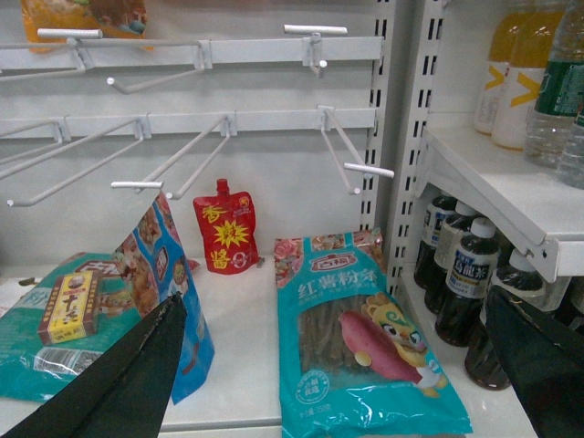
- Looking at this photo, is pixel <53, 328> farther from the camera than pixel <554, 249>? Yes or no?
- Yes.
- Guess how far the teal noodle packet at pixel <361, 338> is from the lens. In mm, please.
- 460 mm.
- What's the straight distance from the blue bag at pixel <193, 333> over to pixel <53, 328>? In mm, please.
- 166 mm.
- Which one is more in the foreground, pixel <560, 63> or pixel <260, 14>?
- Pixel <560, 63>.
